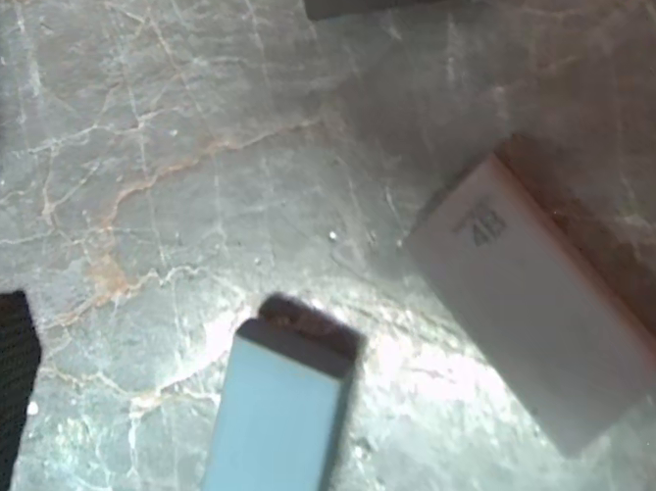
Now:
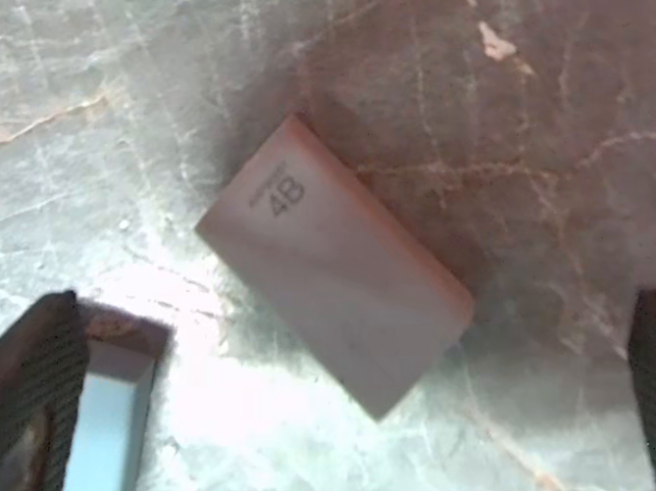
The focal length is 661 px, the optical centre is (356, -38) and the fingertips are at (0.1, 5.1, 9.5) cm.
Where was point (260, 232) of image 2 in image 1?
[460, 258]
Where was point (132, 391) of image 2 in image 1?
[337, 388]
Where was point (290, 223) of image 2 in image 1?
[490, 254]
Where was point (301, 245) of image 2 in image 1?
[499, 276]
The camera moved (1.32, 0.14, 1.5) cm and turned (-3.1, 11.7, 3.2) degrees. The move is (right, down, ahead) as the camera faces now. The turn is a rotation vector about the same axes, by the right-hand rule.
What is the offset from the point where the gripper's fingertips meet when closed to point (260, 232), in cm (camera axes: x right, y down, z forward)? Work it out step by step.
In image 1: (460, 258)
Lens distortion: small
Without the rotation = (460, 258) rotated by (3.1, -11.7, -3.2) degrees = (338, 210)
Disparity in x = 338 − 260 = 78 px
Pixels from centre = 338 − 356 = -18 px
Depth = (focal length × move right − pixels from centre × move ahead) / disparity = (661 × 1.32 − (-18) × 1.5) / 78 = (872.52 − (-27)) / 78 = 899.52 / 78 = 11.5 cm
Right of the camera ≈ -1.7 cm
Down from the camera ≈ 4.4 cm
From the fingertips = (right, down, depth) − fingertips = (-1.7, 4.4, 11.5) − (0.1, 5.1, 9.5) = (-1.8, -0.7, 2.0) cm
If I closed now, would that point be between the fingertips? no
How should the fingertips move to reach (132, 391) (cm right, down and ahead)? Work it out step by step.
In image 1: (337, 388)
Lens distortion: small
Without the rotation = (337, 388) rotated by (3.1, -11.7, -3.2) degrees = (225, 352)
Disparity in x = 225 − 132 = 93 px
Pixels from centre = 225 − 356 = -131 px
Depth = (focal length × move right − pixels from centre × move ahead) / disparity = (661 × 1.32 − (-131) × 1.5) / 93 = (872.52 − (-196.5)) / 93 = 1069.02 / 93 = 11.5 cm
Right of the camera ≈ -3.9 cm
Down from the camera ≈ 7.0 cm
From the fingertips = (right, down, depth) − fingertips = (-3.9, 7.0, 11.5) − (0.1, 5.1, 9.5) = (-4.0, 1.9, 2.0) cm
If I closed now, would that point be between the fingertips? no
